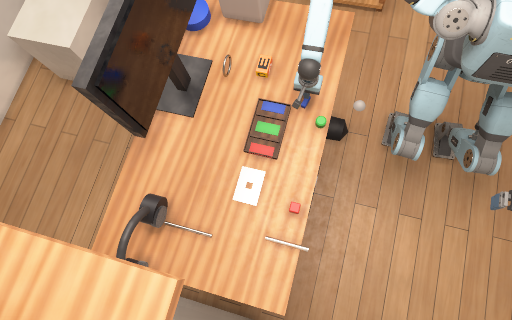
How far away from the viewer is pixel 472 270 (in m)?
1.932

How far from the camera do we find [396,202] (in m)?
2.079

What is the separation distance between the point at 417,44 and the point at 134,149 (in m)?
2.020

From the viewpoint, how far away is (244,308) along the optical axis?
2.001 meters

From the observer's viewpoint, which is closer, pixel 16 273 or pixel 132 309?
pixel 132 309

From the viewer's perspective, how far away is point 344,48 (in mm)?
1380

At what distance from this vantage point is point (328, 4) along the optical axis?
1.043 metres

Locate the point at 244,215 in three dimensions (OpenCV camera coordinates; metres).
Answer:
(-0.041, 0.199, 1.234)

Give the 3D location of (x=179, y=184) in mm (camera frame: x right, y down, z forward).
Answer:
(-287, 92, 1292)

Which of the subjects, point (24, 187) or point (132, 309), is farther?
point (24, 187)

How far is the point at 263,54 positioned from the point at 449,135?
1.224 meters

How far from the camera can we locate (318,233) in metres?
2.075

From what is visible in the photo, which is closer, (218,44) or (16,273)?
(16,273)

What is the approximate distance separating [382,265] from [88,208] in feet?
6.170

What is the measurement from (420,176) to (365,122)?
473mm

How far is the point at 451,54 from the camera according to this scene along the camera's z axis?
1372 mm

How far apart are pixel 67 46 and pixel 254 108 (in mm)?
1381

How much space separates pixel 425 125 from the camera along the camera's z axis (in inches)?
62.52

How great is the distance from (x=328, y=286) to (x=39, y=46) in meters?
2.268

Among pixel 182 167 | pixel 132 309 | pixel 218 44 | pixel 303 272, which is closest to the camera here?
pixel 132 309

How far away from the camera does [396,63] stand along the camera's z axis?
91.92 inches

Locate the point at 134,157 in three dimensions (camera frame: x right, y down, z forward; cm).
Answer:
(-47.4, -1.0, 134.2)

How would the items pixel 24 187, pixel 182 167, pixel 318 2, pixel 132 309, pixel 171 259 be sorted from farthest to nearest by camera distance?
pixel 24 187 → pixel 182 167 → pixel 171 259 → pixel 318 2 → pixel 132 309
